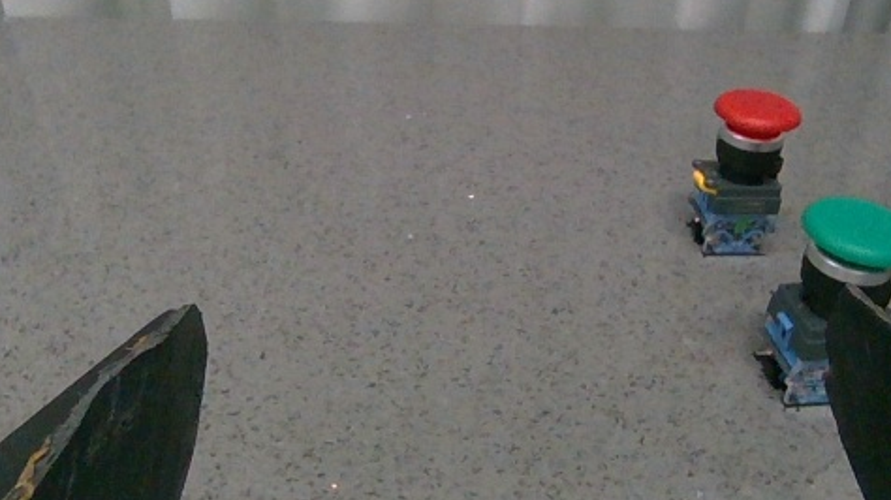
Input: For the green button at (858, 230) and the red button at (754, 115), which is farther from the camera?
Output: It's the red button.
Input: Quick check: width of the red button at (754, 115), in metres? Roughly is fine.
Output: Around 0.04 metres across.
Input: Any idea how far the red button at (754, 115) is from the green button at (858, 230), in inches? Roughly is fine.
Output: That's roughly 3 inches.
